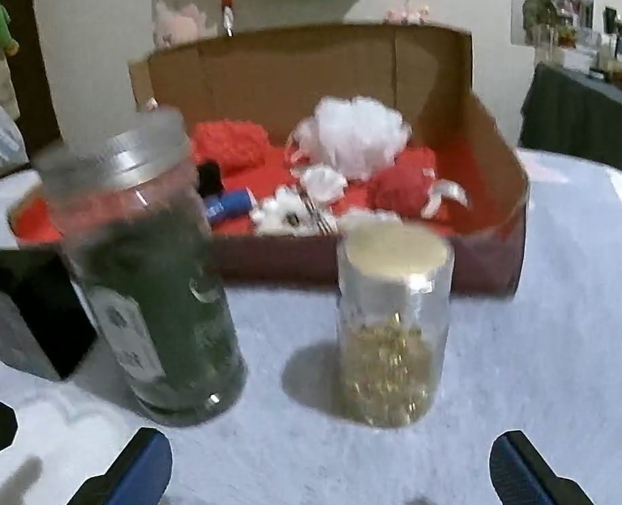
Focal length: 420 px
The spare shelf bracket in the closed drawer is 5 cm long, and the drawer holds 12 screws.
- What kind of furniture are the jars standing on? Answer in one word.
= Table
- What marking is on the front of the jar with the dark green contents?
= A pale label with dark print
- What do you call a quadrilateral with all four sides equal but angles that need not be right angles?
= A rhombus
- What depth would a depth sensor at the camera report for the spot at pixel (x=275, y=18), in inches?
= 48.6
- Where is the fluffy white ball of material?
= The fluffy white ball is in the open cardboard box.
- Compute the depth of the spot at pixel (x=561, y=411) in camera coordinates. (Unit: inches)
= 6.2
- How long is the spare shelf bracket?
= The spare shelf bracket is 5 cm long.
